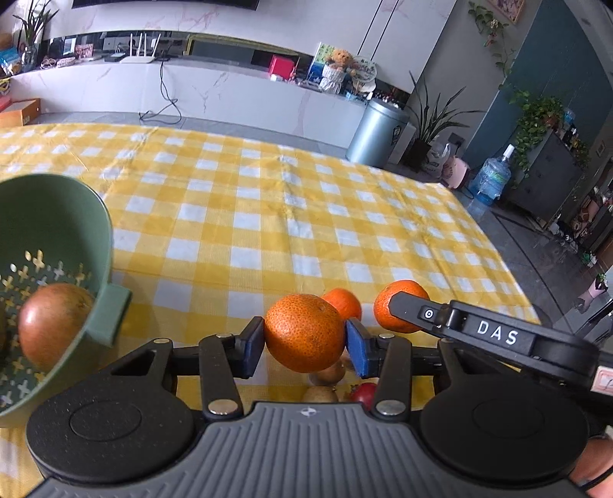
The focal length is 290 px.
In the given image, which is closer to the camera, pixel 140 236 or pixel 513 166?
pixel 140 236

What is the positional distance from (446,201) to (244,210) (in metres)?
0.46

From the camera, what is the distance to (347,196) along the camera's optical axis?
0.42m

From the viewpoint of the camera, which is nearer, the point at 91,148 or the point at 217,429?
the point at 217,429

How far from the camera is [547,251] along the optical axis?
6.964ft

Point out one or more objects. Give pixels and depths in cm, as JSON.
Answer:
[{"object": "mandarin", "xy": [305, 332], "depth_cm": 12.7}, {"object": "yellow checked tablecloth", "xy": [268, 215], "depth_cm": 32.8}]

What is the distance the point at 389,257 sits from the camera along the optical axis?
1.147ft

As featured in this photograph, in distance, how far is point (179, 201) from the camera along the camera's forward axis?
296 millimetres

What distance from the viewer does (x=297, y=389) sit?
196mm

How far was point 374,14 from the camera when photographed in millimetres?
1268

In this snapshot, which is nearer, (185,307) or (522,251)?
(185,307)

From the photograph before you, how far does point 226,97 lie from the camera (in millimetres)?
1350

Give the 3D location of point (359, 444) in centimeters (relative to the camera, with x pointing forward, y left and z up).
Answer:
(4.9, -1.1, -3.9)

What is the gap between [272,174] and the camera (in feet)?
1.30

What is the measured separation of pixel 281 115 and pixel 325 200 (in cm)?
132.3

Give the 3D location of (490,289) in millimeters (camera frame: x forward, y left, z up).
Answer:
(385, -290, -53)

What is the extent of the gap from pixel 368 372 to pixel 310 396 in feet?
0.33

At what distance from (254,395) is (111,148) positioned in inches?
15.17
